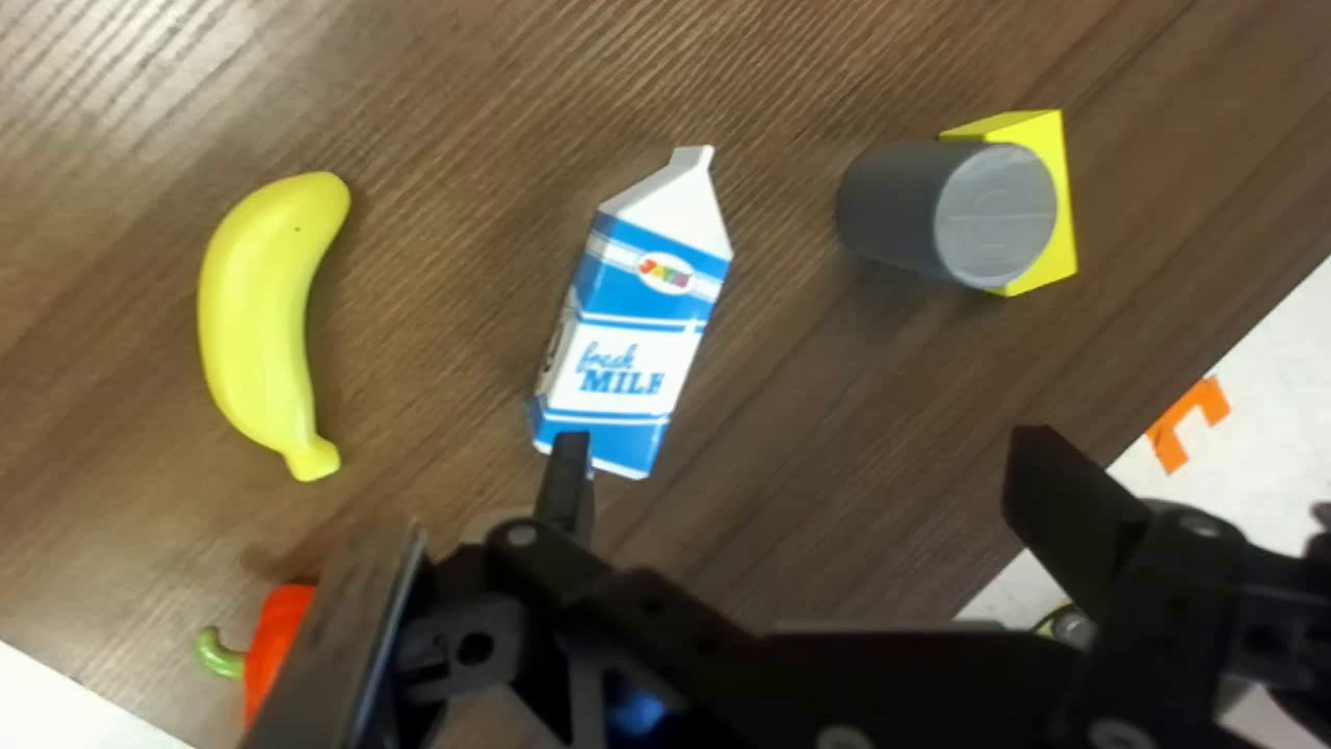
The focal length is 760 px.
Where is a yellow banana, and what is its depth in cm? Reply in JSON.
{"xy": [259, 321], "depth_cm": 22.6}
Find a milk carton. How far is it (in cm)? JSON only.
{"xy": [636, 333], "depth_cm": 23.2}
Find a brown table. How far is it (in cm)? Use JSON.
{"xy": [790, 541], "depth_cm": 32.7}
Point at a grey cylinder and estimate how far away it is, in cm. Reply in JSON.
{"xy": [945, 212], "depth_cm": 22.5}
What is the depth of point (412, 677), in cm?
10.9
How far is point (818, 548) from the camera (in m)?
0.332
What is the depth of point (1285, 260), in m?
0.348
